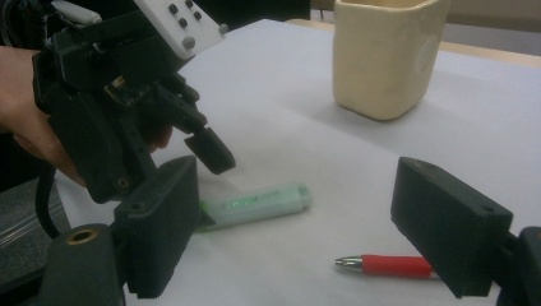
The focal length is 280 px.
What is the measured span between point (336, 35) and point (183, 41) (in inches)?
7.27

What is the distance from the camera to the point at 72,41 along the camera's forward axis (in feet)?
0.43

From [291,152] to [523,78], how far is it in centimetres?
30.0

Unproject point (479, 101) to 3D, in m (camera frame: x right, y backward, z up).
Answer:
(0.229, -0.302, 0.057)

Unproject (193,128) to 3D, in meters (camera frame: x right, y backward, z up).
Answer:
(-0.059, -0.214, 0.019)

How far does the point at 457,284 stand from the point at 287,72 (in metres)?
0.38

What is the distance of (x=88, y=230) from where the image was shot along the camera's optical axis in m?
0.06

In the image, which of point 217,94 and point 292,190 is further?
point 217,94

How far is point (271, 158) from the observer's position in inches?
10.60

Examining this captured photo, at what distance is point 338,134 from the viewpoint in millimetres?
285

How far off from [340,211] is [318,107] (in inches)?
6.01

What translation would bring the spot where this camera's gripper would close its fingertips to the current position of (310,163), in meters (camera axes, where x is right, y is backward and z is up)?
(0.029, -0.144, -0.004)

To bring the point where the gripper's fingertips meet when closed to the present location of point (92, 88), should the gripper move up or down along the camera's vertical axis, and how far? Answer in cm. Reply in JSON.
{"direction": "up", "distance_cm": 3.9}

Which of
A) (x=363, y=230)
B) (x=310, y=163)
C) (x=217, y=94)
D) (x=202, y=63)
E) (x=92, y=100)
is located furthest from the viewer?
(x=202, y=63)

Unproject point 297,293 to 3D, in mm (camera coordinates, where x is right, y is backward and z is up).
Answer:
(17, -169, -86)

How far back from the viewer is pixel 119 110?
156 millimetres

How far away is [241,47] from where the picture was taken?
51.8 centimetres

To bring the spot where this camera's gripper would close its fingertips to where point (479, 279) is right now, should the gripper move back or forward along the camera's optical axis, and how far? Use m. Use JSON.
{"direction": "back", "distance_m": 0.044}

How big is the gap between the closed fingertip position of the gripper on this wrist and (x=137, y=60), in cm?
9.4

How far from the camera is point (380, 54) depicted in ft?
0.81

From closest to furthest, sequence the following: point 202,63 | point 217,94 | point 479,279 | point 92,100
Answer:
point 479,279 → point 92,100 → point 217,94 → point 202,63

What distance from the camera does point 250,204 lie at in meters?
0.21

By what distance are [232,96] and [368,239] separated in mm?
258

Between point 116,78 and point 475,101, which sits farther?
point 475,101

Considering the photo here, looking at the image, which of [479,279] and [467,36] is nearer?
[479,279]

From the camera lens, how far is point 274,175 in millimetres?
250

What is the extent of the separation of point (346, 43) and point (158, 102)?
18.3 centimetres
